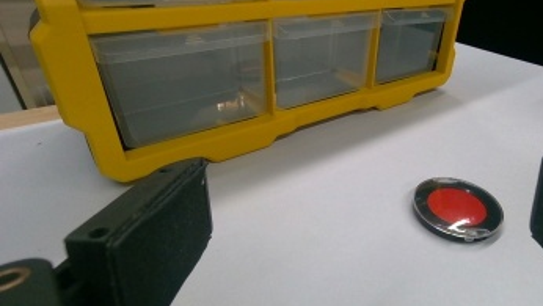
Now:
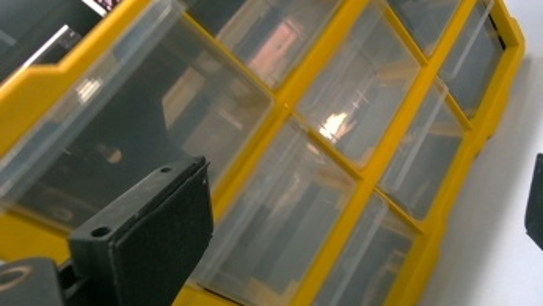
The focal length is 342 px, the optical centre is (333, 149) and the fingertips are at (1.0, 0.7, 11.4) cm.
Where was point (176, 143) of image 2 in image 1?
out of view
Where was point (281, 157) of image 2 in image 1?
out of view
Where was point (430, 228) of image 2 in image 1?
[281, 116]
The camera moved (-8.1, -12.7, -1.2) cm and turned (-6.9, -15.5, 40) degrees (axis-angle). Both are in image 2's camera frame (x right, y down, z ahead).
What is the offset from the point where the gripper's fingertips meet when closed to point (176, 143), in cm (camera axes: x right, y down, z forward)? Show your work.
Same point in image 1: out of view, so can't triangulate
Depth ≈ 18.8 cm
Right of the camera = (x - centre x) · depth / focal length = (176 - 333) · 18.8 / 342 = -8.6 cm
Down from the camera = (y - centre y) · depth / focal length = (143 - 149) · 18.8 / 342 = -0.3 cm
From the fingertips = (right, down, depth) - fingertips = (-8.6, -0.3, 18.8) - (1.0, 0.7, 11.4) = (-9.6, -1.0, 7.4) cm
Is that point where the fingertips would close? no
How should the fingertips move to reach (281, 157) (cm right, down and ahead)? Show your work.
Same point in image 1: out of view, so can't triangulate
Depth ≈ 21.9 cm
Right of the camera = (x - centre x) · depth / focal length = (281 - 333) · 21.9 / 342 = -3.3 cm
Down from the camera = (y - centre y) · depth / focal length = (157 - 149) · 21.9 / 342 = 0.5 cm
From the fingertips = (right, down, depth) - fingertips = (-3.3, 0.5, 21.9) - (1.0, 0.7, 11.4) = (-4.3, -0.2, 10.5) cm
Is that point where the fingertips would close? no
